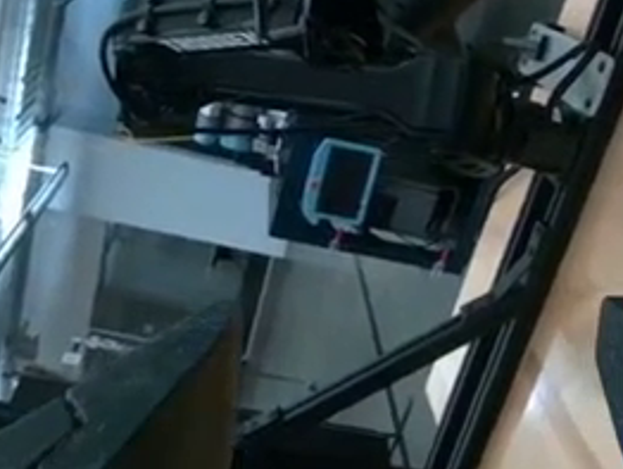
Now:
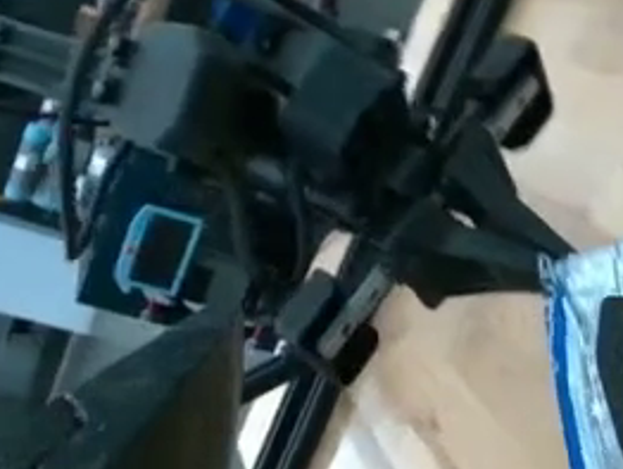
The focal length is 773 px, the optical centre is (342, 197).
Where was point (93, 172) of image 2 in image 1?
[273, 118]
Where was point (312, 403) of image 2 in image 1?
[498, 358]
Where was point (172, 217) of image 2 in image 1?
[351, 149]
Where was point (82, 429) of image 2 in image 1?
on the gripper
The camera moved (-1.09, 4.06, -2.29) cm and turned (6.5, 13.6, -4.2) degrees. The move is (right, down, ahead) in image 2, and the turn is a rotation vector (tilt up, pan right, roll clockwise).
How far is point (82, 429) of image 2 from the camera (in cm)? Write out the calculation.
Match in image 1: it moves with the camera, so can't triangulate
Estimated depth ≈ 6.7 cm
